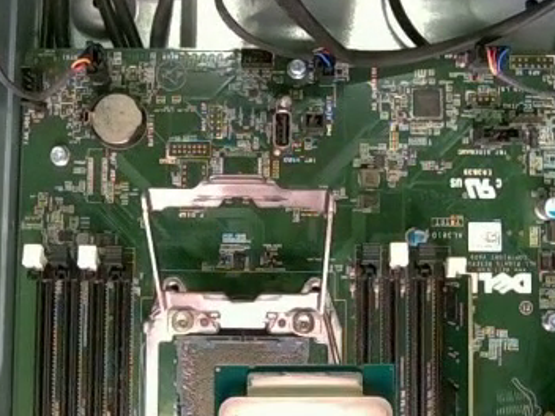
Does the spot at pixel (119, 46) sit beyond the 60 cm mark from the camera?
no
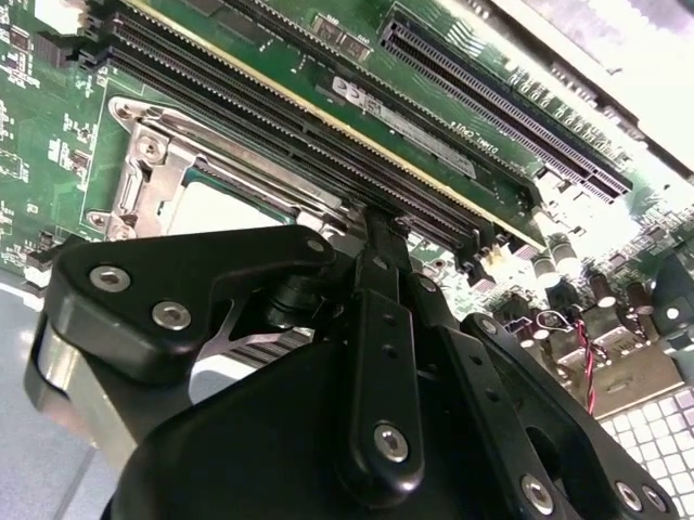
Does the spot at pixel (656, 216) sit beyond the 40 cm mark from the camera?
no
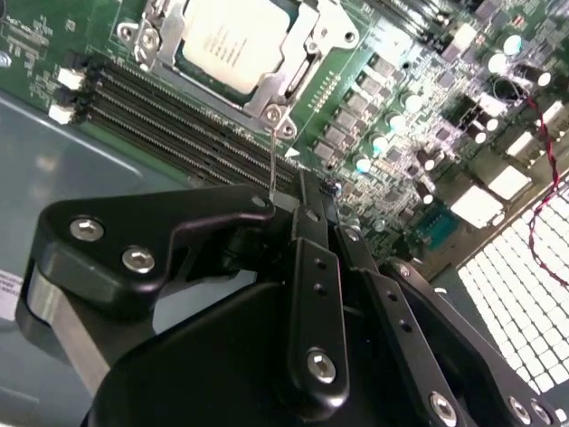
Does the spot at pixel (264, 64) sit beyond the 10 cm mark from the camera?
yes
